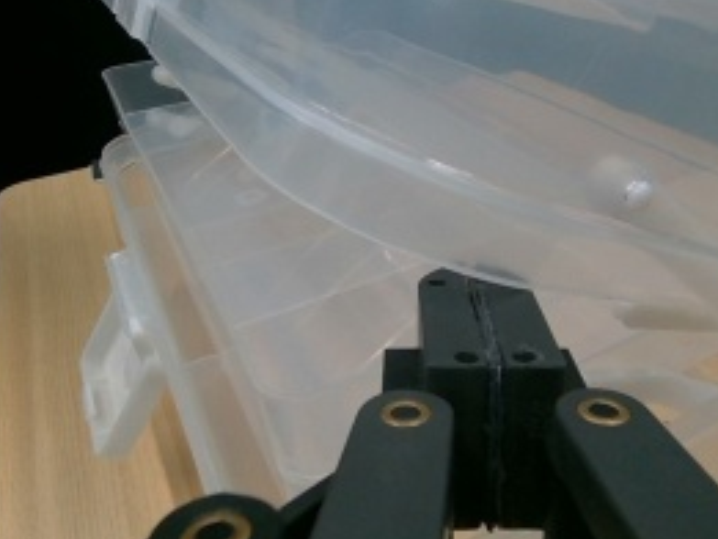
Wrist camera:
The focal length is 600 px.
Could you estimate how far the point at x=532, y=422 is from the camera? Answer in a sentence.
Relative to the camera, the point at x=532, y=422 sits at a depth of 7.9 centimeters.

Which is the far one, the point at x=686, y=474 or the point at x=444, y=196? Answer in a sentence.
Between the point at x=686, y=474 and the point at x=444, y=196, the one lying at greater depth is the point at x=444, y=196.

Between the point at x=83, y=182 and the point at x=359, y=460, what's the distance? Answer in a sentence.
A string stretched from the point at x=83, y=182 to the point at x=359, y=460 would measure 57.8 centimeters.

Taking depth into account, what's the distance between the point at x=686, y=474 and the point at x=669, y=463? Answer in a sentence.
The distance from the point at x=686, y=474 to the point at x=669, y=463 is 0.2 centimeters.

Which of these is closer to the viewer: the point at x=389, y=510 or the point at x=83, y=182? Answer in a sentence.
Comparing the point at x=389, y=510 and the point at x=83, y=182, the smaller distance from the camera belongs to the point at x=389, y=510.

